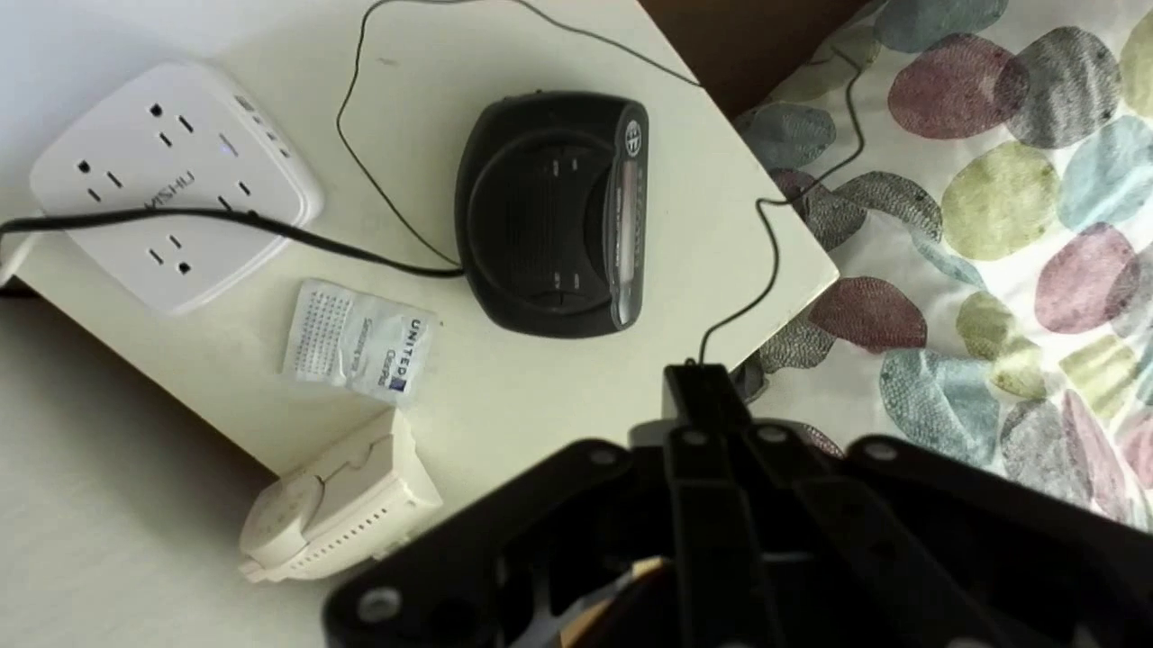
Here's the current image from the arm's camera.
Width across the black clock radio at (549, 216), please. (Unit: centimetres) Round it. around 11 cm
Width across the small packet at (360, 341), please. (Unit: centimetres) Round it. around 8 cm
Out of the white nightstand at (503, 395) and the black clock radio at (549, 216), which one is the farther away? the white nightstand
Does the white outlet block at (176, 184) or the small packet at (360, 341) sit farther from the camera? the small packet
